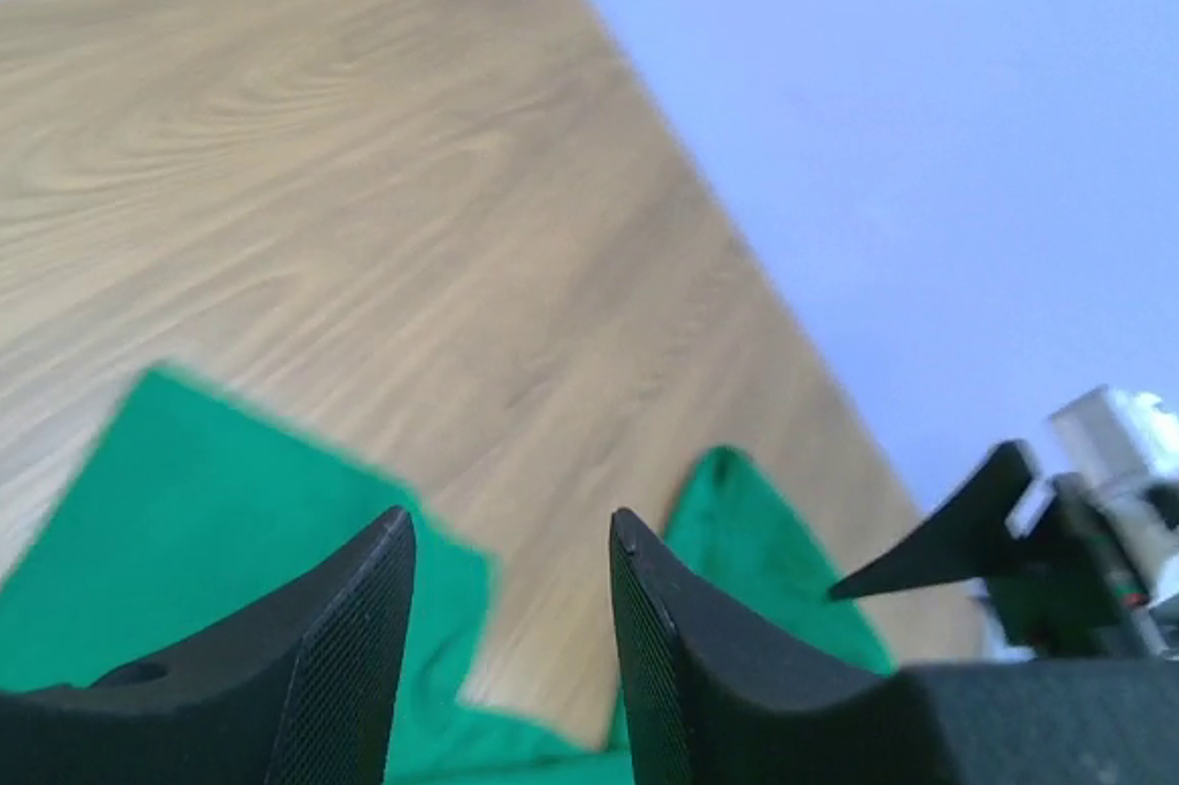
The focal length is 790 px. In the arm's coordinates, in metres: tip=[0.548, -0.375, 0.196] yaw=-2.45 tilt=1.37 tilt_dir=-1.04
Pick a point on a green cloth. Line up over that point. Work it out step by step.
Green cloth: at (200, 505)
Spot straight below the gripper: (221, 643)
Gap right in the image ≈ -0.016 m
Gap up in the image ≈ 0.045 m
Image right, in the arm's axes = (cos(yaw), sin(yaw)) = (cos(-2.45), sin(-2.45)) = (-0.770, -0.638)
Image up, in the arm's axes = (-sin(yaw), cos(yaw)) = (0.638, -0.770)
Move = gap right × image right + gap up × image up = -0.016 × (-0.770, -0.638) + 0.045 × (0.638, -0.770) = (0.041, -0.024) m
Goal = tip + move = (0.548, -0.375) + (0.041, -0.024) = (0.589, -0.399) m
Length of the move = √(0.041² + (-0.024)²) = 0.048 m
Lined up already (within 0.02 m)? 0.048 ≥ 0.02, so no
